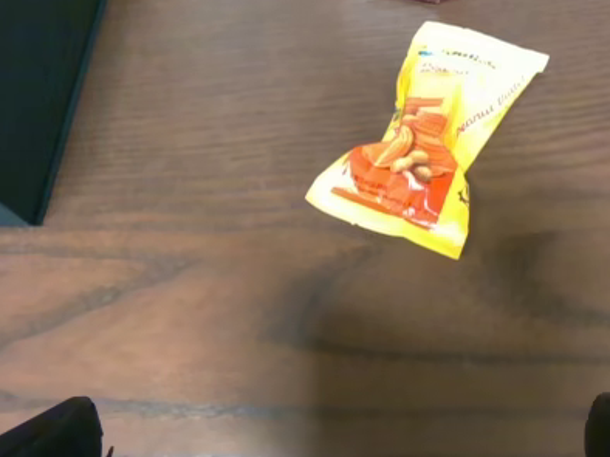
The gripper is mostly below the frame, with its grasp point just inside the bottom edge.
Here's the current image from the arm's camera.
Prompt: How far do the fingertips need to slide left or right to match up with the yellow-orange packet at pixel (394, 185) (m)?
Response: It comes to 0.022 meters right.

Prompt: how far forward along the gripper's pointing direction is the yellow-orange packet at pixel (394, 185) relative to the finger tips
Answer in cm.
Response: 11.8 centimeters.

